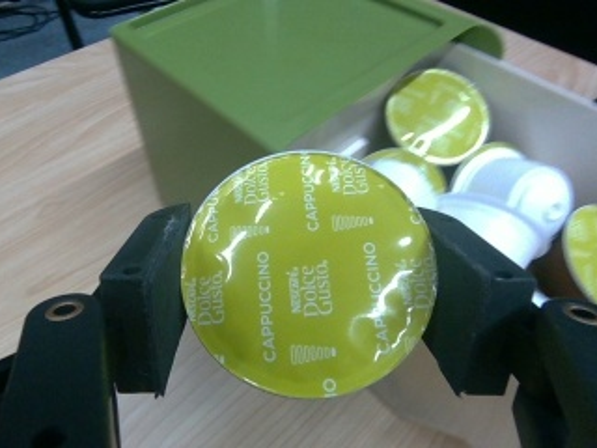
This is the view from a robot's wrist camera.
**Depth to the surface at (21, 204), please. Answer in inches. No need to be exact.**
11 inches

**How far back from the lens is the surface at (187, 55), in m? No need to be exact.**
0.19 metres

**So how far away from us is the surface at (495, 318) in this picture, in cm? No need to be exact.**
7 centimetres

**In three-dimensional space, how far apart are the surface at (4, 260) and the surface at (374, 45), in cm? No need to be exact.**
26 centimetres

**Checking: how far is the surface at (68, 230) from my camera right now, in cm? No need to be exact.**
27 centimetres

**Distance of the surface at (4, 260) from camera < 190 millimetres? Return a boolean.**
False

